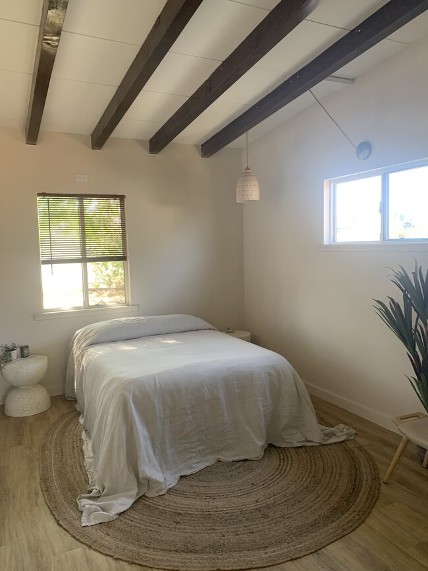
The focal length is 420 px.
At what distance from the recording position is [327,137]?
11.5ft

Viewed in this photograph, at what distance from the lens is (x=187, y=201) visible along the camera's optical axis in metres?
4.55

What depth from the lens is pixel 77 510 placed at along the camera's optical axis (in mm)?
2248

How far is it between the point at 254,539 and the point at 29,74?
3081 millimetres

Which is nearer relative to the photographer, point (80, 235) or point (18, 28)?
point (18, 28)

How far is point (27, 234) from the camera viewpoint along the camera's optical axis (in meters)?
3.88

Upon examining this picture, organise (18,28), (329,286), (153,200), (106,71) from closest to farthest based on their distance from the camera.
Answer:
1. (18,28)
2. (106,71)
3. (329,286)
4. (153,200)

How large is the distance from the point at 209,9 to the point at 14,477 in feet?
9.57

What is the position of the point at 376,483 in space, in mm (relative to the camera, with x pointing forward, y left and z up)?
(2428, -940, -1139)

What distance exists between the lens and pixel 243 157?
4.79 metres

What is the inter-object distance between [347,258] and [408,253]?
1.88 ft

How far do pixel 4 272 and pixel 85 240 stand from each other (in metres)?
0.79

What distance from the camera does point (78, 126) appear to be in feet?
12.6

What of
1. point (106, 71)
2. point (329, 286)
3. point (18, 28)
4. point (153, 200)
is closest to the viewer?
point (18, 28)

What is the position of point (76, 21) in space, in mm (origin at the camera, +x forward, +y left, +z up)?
(2227, 726, 1397)

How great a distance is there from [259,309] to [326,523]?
8.88 ft

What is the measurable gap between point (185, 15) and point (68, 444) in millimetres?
2796

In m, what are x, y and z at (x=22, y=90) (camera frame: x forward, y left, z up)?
(3.05, 1.39, 1.41)

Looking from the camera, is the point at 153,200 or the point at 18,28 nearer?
the point at 18,28

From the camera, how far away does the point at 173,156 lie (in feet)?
14.6

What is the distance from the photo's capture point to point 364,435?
9.94 feet

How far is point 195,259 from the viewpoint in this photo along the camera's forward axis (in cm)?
463
